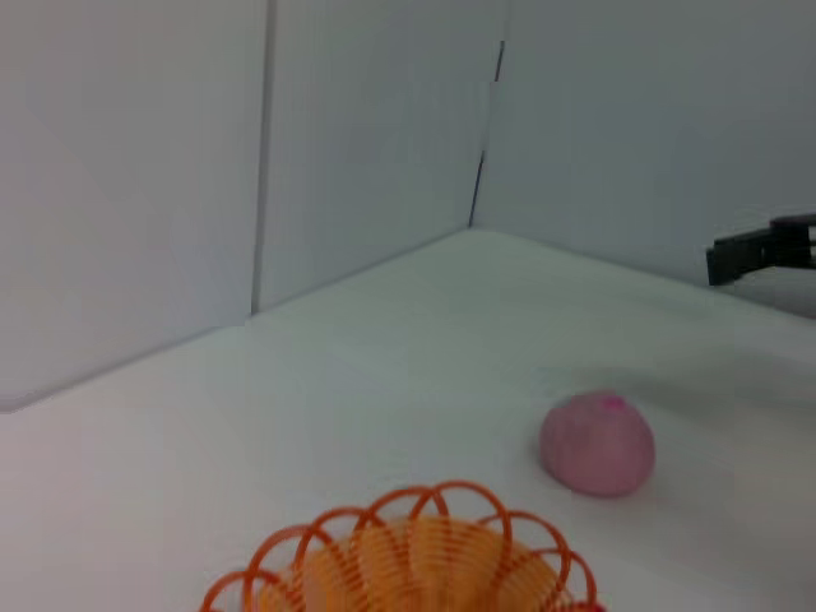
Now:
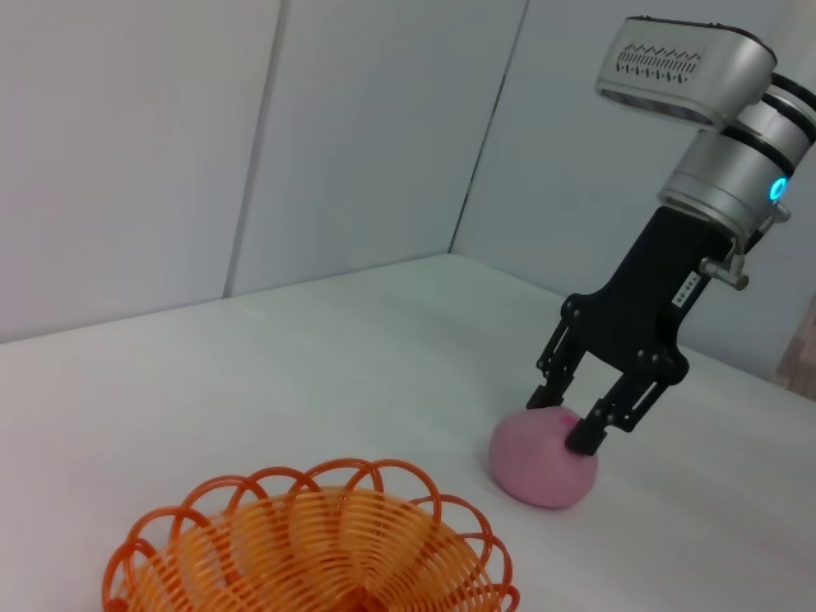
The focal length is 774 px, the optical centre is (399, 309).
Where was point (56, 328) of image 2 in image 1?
[92, 373]
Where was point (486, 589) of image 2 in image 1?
[570, 607]
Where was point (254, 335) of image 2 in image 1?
[289, 350]
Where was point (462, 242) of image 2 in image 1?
[481, 213]
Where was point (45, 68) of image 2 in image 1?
[43, 117]
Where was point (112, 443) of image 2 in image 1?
[167, 491]
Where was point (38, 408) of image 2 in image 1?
[88, 464]
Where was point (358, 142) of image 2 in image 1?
[366, 134]
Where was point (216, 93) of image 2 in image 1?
[218, 112]
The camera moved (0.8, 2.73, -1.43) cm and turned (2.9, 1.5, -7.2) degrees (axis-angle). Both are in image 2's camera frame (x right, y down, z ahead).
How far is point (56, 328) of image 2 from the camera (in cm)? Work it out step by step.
In image 1: (92, 373)
Lens distortion: small
With the camera's turn undone = (92, 373) rotated by (-2.9, -1.5, 7.2) degrees = (59, 372)
Parallax in y = 372 - 328 = 44 px
Pixels from centre = 372 - 309 = 63 px
Depth = (focal length * move down - pixels from centre * move ahead) / parallax = (774 * 2.73 - 63 * (-1.43)) / 44 = (2113.02 - (-90.09)) / 44 = 2203.11 / 44 = 50.1 cm
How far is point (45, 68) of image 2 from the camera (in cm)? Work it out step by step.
In image 1: (43, 117)
Lens distortion: small
With the camera's turn undone = (43, 117) rotated by (-2.9, -1.5, 7.2) degrees = (47, 112)
Parallax in y = 112 - 68 = 44 px
Pixels from centre = 112 - 309 = -197 px
Depth = (focal length * move down - pixels from centre * move ahead) / parallax = (774 * 2.73 - (-197) * (-1.43)) / 44 = (2113.02 - 281.71) / 44 = 1831.31 / 44 = 41.6 cm
